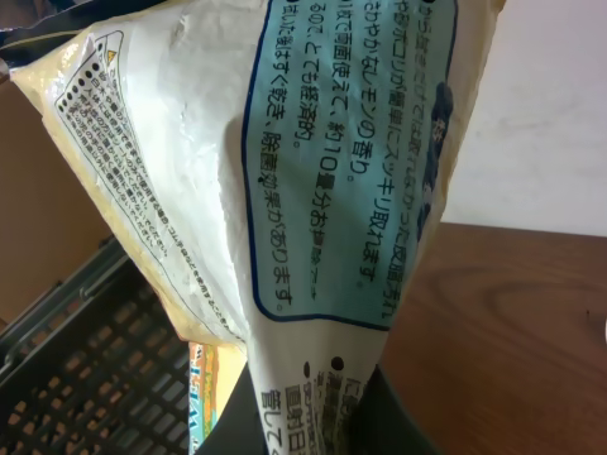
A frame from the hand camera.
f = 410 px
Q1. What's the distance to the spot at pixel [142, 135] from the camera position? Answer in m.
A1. 0.080 metres.

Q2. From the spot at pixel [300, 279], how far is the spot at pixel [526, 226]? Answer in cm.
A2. 50.8 centimetres.

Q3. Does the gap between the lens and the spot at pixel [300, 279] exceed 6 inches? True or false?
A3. False.

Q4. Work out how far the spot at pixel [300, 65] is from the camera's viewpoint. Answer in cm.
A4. 6.8 centimetres.

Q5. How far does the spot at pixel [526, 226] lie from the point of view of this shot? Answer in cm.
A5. 49.6 centimetres.

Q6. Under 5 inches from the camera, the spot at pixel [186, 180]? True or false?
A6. True.

